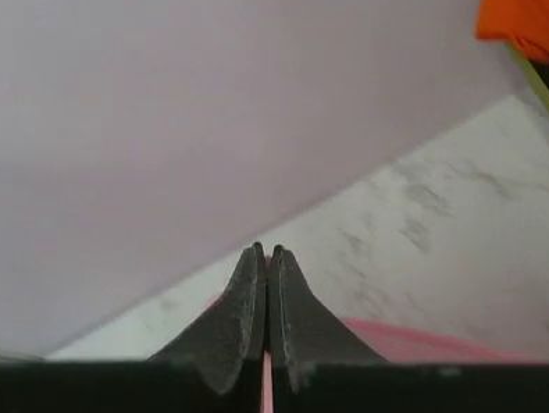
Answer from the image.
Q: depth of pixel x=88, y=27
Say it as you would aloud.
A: Forty-seven centimetres.
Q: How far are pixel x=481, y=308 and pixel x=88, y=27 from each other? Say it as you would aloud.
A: Forty-six centimetres.
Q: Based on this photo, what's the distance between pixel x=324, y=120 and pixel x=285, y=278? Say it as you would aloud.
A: Fifty-one centimetres.
